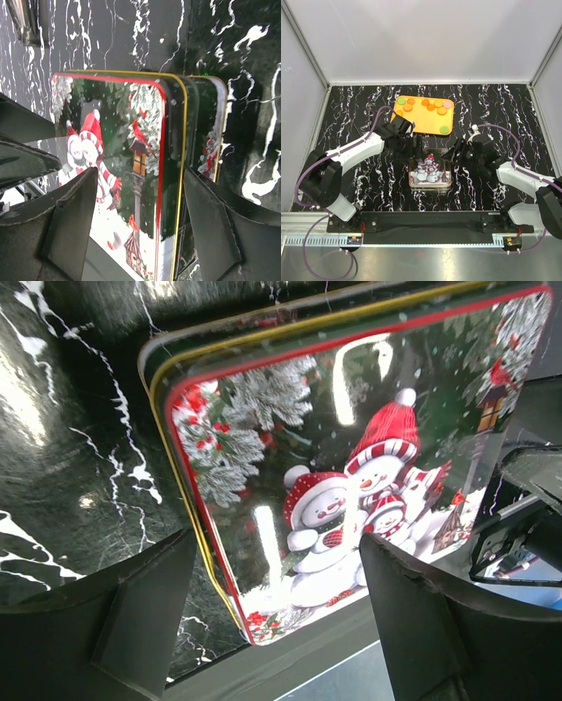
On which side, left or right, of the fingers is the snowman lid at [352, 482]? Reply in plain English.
To grasp the snowman lid at [352, 482], the jaws have to slide right.
